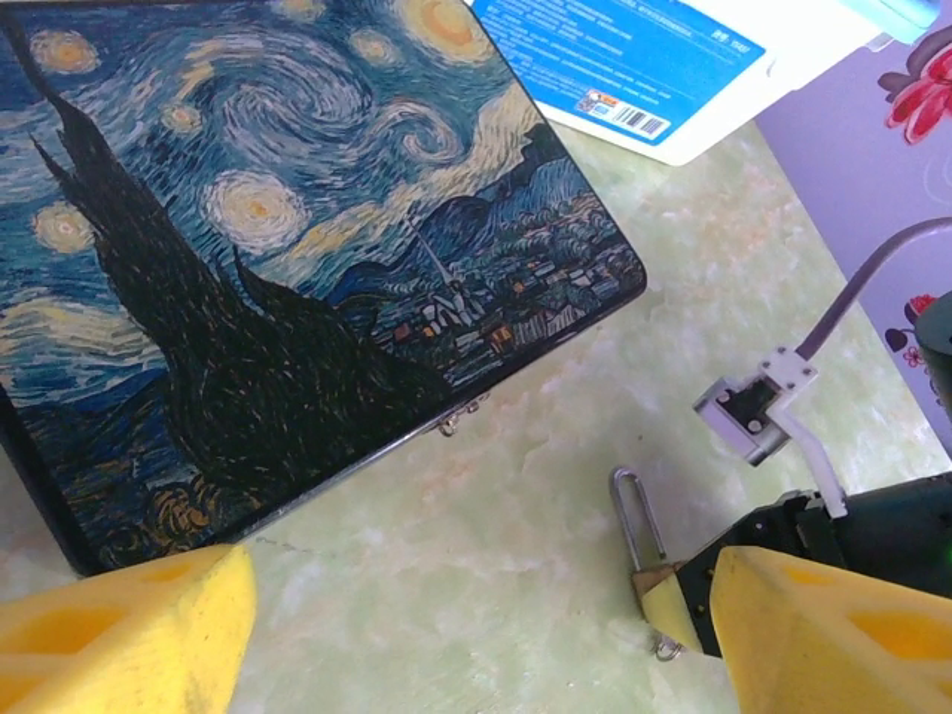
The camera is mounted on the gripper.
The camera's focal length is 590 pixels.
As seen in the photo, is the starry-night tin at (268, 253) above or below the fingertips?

Above.

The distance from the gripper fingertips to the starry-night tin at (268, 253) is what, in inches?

5.2 inches.

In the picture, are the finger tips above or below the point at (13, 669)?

Above.

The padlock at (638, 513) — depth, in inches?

13.0 inches.

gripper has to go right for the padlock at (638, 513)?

Yep.

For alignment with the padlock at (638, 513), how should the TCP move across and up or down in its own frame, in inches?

Right 3.5 inches, then down 6.6 inches.

